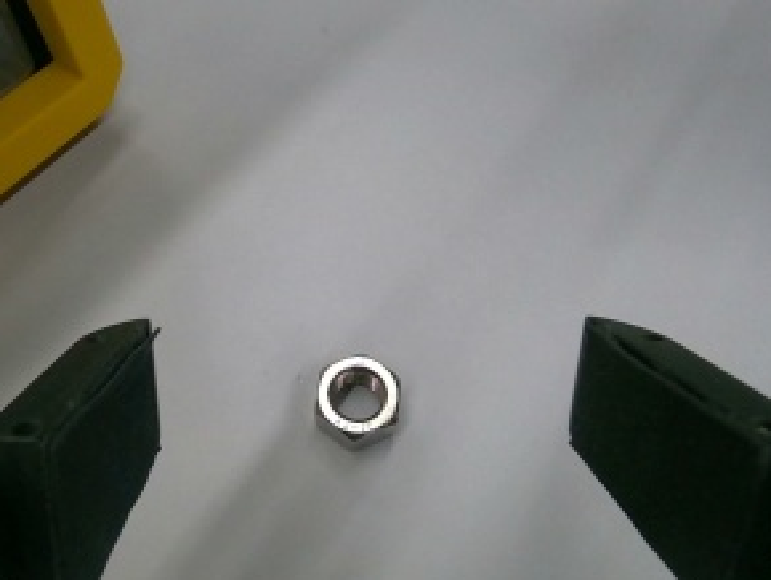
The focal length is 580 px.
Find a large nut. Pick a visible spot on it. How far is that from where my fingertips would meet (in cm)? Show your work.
Where the fingertips would meet: at (359, 352), depth ≈ 11.2 cm
Large nut: at (357, 371), depth ≈ 15.0 cm
Forward = object depth - fingertip depth = 15.0 - 11.2 = 3.8 cm
Right of the fingertips ≈ 0.3 cm
Down from the fingertips ≈ 0.7 cm
Total distance = √(forward² + right² + down²) = √(3.8² + 0.3² + 0.7²) = 3.9 cm
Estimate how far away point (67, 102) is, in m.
0.178
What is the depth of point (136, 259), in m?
0.177
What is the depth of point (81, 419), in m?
0.069
